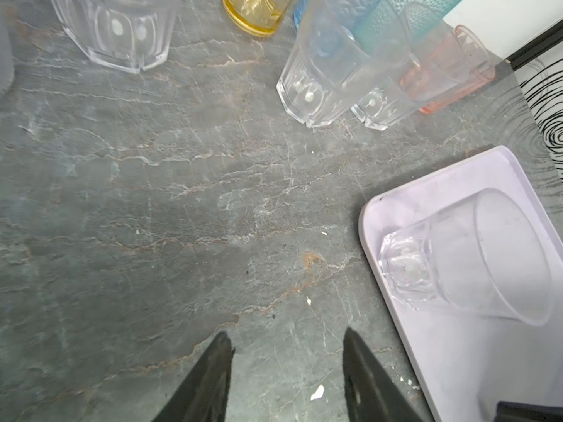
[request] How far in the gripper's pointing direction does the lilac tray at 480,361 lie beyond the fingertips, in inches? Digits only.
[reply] 3.7
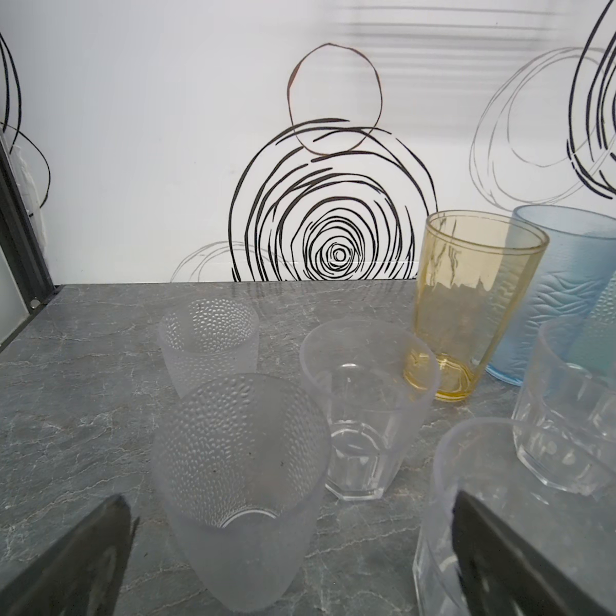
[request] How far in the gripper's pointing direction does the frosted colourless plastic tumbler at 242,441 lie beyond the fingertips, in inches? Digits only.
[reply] 3.6
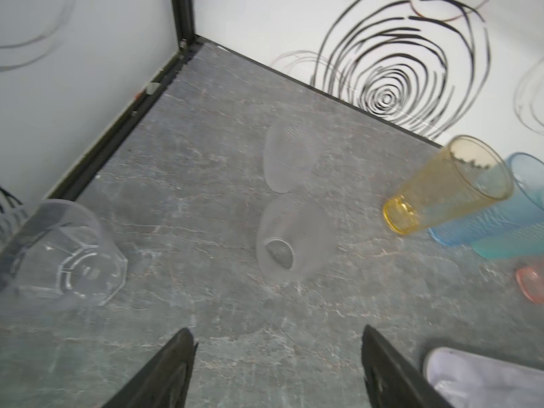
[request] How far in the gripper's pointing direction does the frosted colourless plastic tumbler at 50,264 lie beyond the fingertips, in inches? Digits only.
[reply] 5.4
